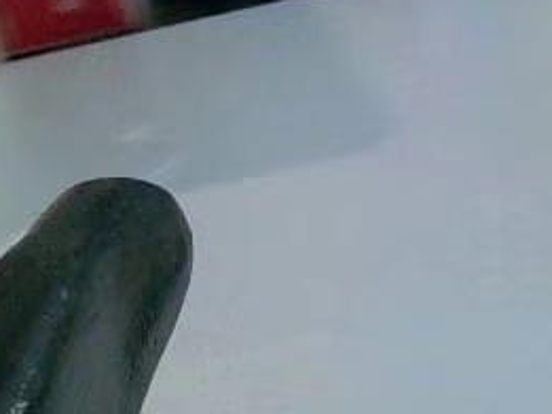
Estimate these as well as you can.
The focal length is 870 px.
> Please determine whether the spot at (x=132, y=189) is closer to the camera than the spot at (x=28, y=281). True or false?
false
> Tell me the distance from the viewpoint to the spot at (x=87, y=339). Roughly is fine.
The camera is separated from the spot at (x=87, y=339) by 7 cm.
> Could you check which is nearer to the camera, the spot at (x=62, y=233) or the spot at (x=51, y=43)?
Between the spot at (x=62, y=233) and the spot at (x=51, y=43), the one more in the foreground is the spot at (x=62, y=233).
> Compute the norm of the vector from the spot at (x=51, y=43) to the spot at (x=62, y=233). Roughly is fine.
The vector from the spot at (x=51, y=43) to the spot at (x=62, y=233) has a length of 92 cm.
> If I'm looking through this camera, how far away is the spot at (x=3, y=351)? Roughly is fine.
From the look of it, the spot at (x=3, y=351) is 7 cm from the camera.
